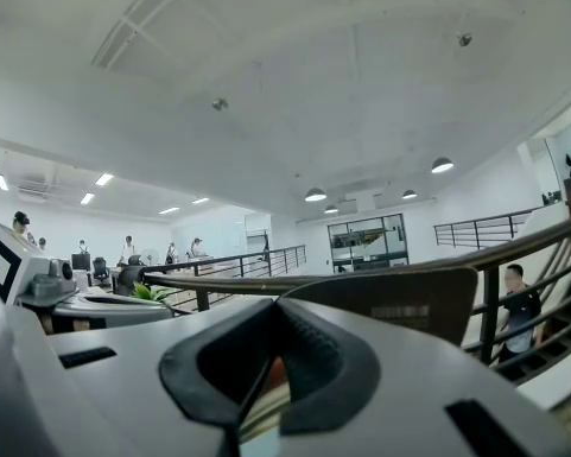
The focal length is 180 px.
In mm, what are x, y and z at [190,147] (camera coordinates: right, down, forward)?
(-1624, -1364, 2639)

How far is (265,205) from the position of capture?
195.17 inches

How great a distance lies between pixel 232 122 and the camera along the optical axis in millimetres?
2926

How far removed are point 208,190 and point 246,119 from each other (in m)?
1.540

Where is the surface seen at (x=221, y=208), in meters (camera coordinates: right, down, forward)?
(-2.381, -0.733, 6.375)

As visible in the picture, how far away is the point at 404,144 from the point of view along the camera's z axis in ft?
12.987

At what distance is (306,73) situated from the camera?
2123 millimetres

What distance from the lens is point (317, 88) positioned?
242.8 centimetres

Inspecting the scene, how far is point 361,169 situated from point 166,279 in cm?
570.3

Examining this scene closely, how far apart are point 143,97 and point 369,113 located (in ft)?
13.095

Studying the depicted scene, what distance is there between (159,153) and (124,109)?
836 mm

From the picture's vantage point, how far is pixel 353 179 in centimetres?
597.2

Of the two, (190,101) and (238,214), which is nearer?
(190,101)

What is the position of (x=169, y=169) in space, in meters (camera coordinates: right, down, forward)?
(-1.865, -0.927, 2.446)

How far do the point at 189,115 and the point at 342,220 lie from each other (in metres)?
6.701

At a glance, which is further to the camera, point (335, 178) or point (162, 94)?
point (335, 178)

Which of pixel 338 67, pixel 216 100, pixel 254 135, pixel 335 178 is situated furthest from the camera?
pixel 335 178

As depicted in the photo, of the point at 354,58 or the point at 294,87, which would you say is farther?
the point at 294,87

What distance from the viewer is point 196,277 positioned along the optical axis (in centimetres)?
99.0

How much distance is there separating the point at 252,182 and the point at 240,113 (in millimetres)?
1717

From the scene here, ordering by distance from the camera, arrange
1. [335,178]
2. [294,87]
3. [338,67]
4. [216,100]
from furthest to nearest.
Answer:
[335,178], [294,87], [338,67], [216,100]

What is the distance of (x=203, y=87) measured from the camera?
2.073m

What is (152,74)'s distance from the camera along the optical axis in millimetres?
1593
